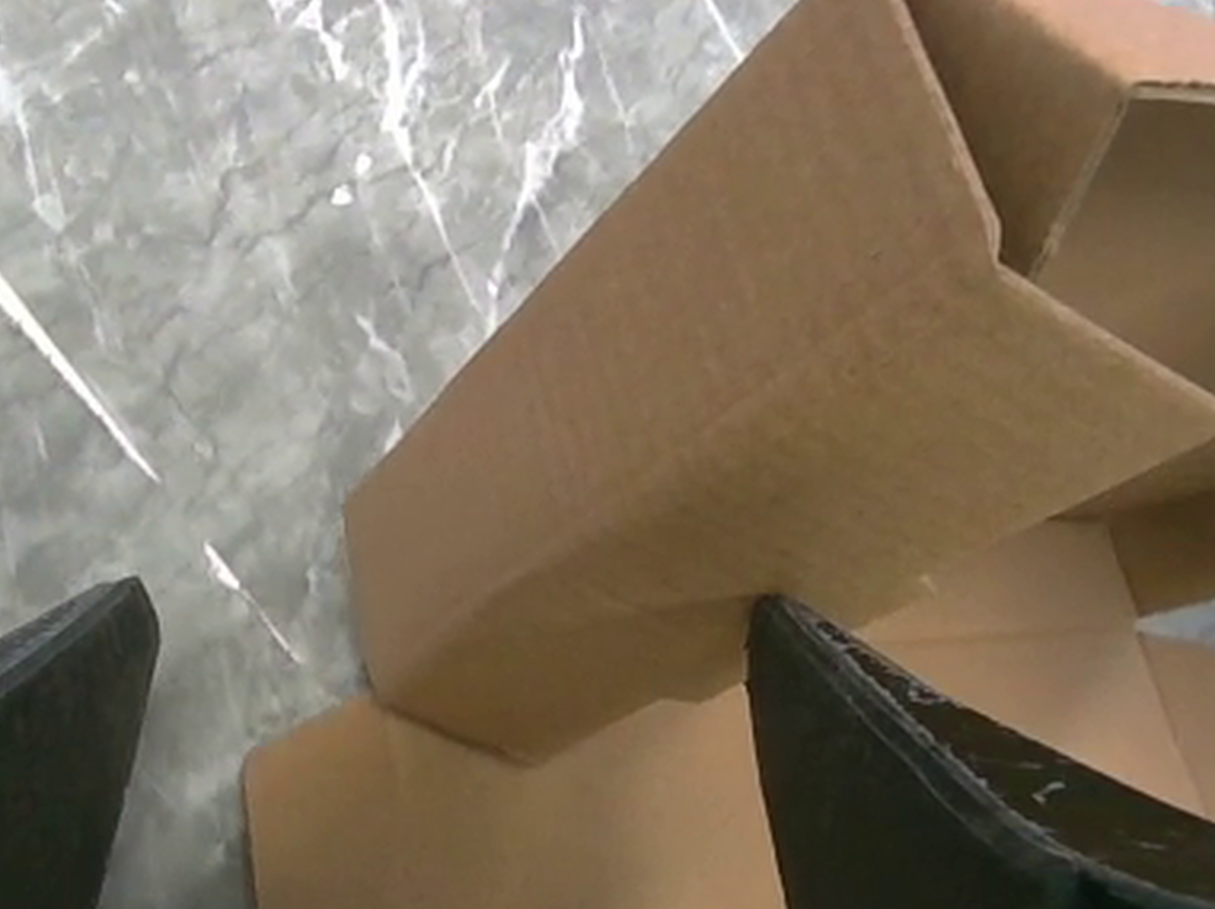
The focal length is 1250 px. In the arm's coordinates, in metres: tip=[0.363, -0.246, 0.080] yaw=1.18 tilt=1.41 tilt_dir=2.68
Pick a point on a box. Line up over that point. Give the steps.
Box: pixel (961, 330)
Where the gripper would land: (306, 760)
Gap right in the image ≈ 0.023 m
Gap up in the image ≈ 0.007 m
Image right, in the arm's axes = (cos(yaw), sin(yaw)) = (cos(1.18), sin(1.18)) = (0.381, 0.925)
Image up, in the arm's axes = (-sin(yaw), cos(yaw)) = (-0.925, 0.381)
Move = gap right × image right + gap up × image up = 0.023 × (0.381, 0.925) + 0.007 × (-0.925, 0.381) = (0.002, 0.024) m
New position = tip + move = (0.363, -0.246) + (0.002, 0.024) = (0.365, -0.222) m
Distance to move = √(0.002² + 0.024²) = 0.024 m
Lined up before the move (within 0.02 m)? 0.024 ≥ 0.02, so no
